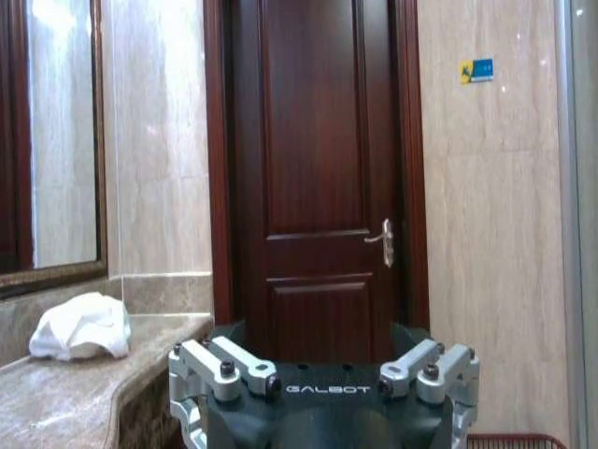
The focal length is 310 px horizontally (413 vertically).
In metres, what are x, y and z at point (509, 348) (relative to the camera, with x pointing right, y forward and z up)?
(0.770, 1.134, -0.331)

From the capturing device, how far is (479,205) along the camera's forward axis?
114.6cm

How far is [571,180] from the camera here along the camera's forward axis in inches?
44.01

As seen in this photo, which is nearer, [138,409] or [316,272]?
[138,409]

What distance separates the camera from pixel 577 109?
3.652 feet

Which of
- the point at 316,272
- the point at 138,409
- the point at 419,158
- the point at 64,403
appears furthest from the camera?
the point at 316,272

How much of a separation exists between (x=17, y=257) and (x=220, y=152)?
899mm

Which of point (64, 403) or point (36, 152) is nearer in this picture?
point (64, 403)

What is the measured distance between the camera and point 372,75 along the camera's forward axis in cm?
125.5

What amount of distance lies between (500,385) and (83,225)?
1.68 m

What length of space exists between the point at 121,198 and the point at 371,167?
1.02 metres

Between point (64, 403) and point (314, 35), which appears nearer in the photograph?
point (64, 403)

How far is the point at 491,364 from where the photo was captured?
1137 mm

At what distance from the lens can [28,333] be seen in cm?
82.1

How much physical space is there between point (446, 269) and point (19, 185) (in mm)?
1710

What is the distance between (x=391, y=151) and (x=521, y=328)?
70.0cm

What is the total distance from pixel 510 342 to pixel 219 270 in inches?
44.03

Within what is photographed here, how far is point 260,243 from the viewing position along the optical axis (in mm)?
1288

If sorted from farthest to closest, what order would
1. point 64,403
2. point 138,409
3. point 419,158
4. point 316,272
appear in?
point 316,272
point 419,158
point 138,409
point 64,403

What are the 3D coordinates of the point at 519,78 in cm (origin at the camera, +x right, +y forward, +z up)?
(81.4, 114.5, 43.1)

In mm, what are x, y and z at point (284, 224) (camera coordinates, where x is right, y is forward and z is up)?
(-80, 1284, 19)

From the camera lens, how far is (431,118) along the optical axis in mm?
1162

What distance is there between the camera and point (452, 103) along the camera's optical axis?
1158mm
